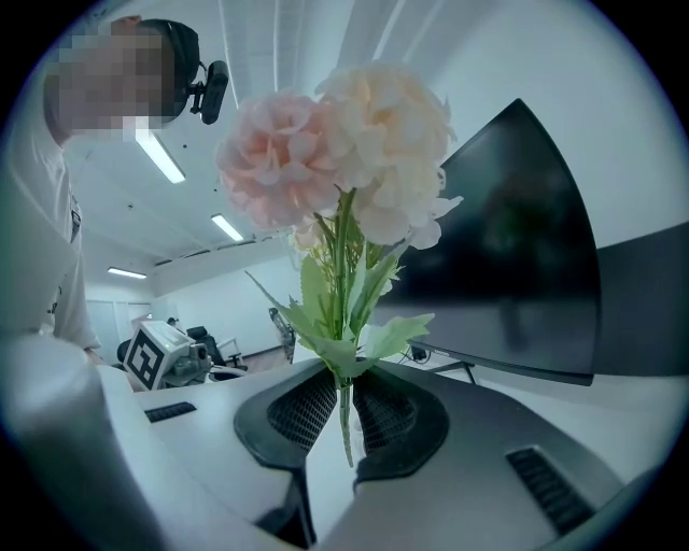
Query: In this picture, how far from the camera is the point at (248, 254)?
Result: ~374.0 centimetres
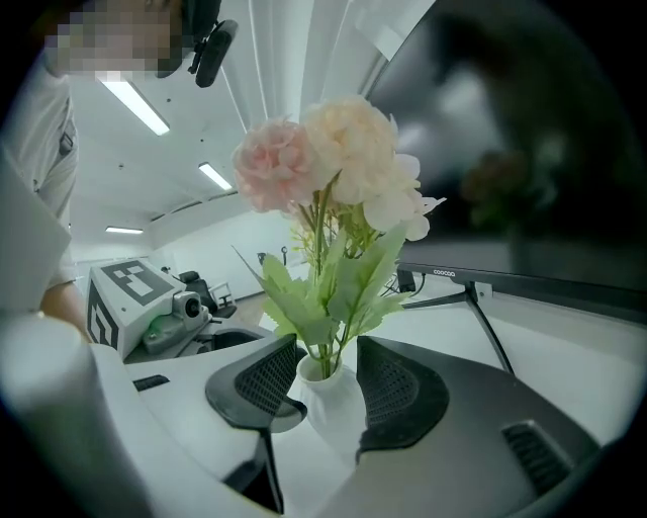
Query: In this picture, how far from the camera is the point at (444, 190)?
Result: ~17.0 centimetres
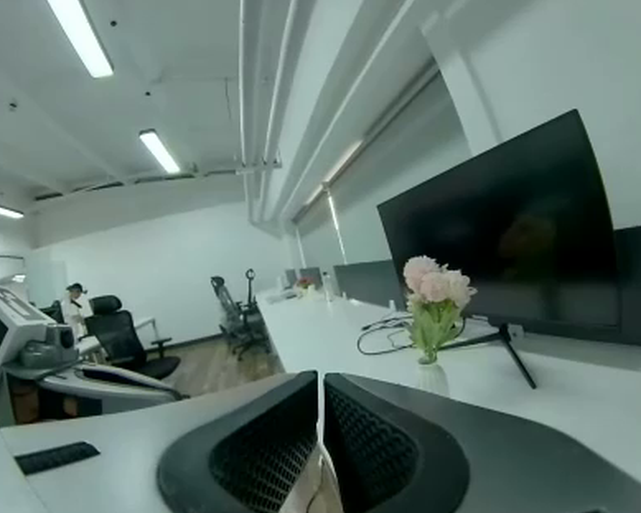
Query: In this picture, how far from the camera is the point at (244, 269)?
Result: ~389.2 centimetres
